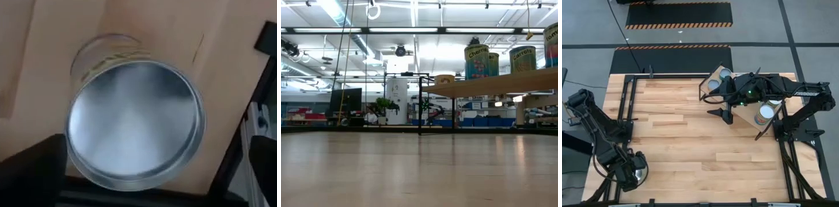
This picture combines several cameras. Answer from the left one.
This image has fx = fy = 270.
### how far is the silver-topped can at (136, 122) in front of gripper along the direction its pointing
0.021 m.

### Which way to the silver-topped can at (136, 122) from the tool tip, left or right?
Pretty sure it's left.

